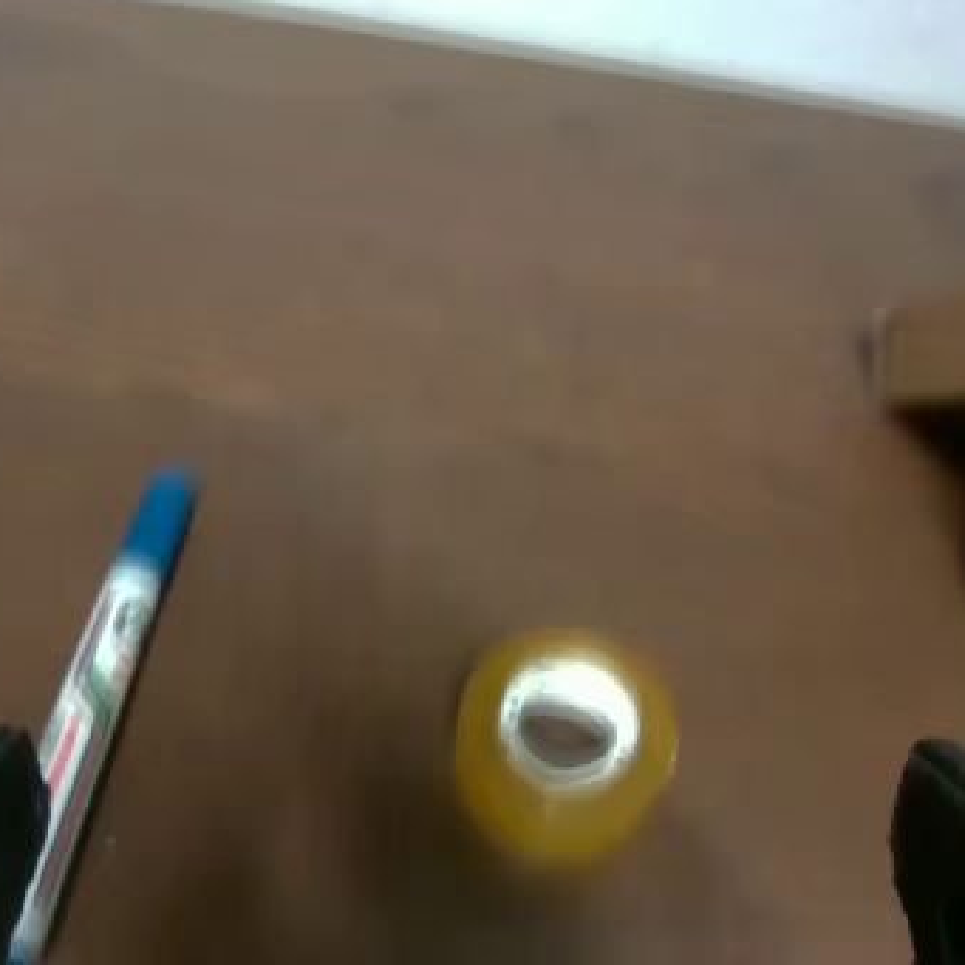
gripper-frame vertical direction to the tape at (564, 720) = down
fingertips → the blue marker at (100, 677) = 16.1 cm
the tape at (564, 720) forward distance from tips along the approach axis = 12.6 cm
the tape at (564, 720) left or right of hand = right
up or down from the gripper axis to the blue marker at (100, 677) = down
